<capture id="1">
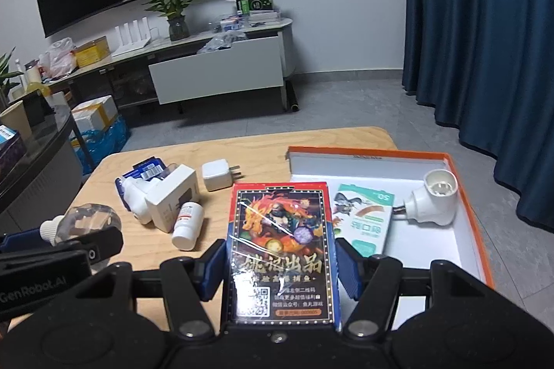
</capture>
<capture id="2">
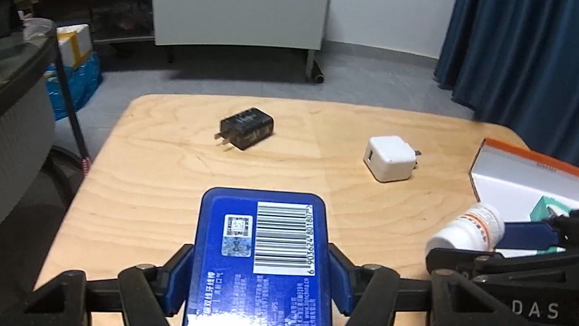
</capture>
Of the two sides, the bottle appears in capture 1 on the left.
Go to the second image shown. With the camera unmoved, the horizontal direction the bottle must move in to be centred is left.
